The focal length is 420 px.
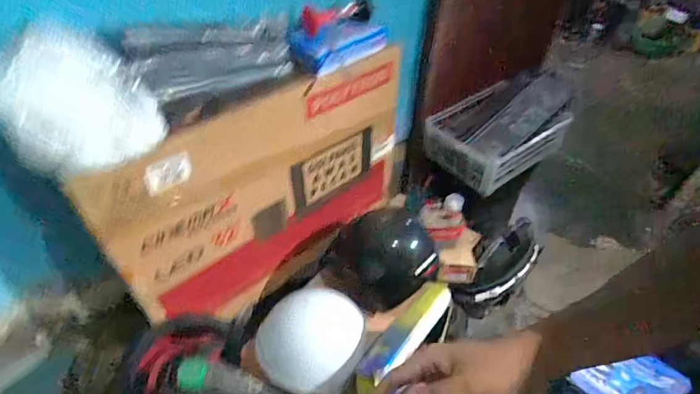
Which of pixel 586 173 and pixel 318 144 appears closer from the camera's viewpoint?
pixel 318 144

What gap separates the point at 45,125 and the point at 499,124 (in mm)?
1342

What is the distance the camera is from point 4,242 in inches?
32.65

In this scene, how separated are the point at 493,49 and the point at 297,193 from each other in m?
0.720

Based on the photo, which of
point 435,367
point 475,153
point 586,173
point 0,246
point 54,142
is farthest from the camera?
point 586,173

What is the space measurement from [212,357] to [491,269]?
81.3cm

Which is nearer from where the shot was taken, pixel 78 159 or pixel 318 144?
pixel 78 159

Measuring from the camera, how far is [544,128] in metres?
1.420

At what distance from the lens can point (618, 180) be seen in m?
1.488

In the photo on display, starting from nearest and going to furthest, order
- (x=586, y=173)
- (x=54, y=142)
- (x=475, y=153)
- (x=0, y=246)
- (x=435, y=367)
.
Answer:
(x=435, y=367)
(x=54, y=142)
(x=0, y=246)
(x=475, y=153)
(x=586, y=173)

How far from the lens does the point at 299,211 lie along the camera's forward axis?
1.157 m

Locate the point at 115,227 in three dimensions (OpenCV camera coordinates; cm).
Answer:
(-43.3, 5.6, 77.7)

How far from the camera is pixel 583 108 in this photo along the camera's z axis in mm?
1433

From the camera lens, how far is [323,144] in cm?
103.6

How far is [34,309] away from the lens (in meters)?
0.931

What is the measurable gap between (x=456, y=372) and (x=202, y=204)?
0.669 metres

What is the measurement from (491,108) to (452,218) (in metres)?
0.543

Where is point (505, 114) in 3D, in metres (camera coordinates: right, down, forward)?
(0.555, -0.294, 1.502)

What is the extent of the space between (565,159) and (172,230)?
129.8cm

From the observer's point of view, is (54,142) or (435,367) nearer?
(435,367)

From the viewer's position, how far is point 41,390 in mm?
1003

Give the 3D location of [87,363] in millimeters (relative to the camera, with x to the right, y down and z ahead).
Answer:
(-658, 418, 1055)

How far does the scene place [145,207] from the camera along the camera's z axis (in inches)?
31.24
